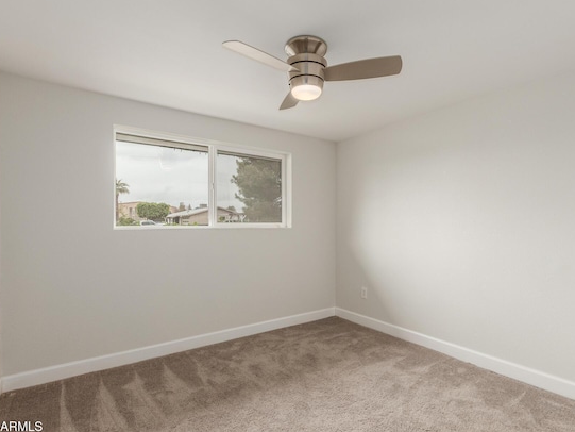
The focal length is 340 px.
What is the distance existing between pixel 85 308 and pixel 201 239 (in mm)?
1046

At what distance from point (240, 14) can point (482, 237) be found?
2371 millimetres

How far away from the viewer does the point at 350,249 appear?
13.1ft

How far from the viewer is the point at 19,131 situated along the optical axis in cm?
250

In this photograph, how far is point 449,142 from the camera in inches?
115

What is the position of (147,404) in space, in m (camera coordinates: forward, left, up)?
(2.21, 0.90, -1.22)

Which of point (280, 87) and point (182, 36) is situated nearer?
point (182, 36)

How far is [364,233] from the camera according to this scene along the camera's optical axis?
3778 millimetres

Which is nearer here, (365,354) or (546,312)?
(546,312)

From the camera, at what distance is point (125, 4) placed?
5.47 ft

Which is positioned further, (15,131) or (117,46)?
(15,131)

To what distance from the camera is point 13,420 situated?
208 cm

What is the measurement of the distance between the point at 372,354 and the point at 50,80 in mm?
3335

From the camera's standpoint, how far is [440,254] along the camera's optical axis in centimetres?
297

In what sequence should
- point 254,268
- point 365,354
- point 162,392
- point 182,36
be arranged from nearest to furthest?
point 182,36
point 162,392
point 365,354
point 254,268

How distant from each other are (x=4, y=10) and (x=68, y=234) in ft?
4.88

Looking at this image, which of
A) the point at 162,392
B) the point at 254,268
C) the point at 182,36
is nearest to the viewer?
the point at 182,36

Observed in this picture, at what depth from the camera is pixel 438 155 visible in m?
3.00

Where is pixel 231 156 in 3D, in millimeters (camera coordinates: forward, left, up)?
(3568, 583, 616)

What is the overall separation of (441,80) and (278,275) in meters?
2.44

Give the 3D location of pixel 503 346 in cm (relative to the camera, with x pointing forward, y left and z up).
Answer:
(250, -168, -101)

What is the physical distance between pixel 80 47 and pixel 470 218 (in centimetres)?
302

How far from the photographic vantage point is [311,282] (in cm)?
399
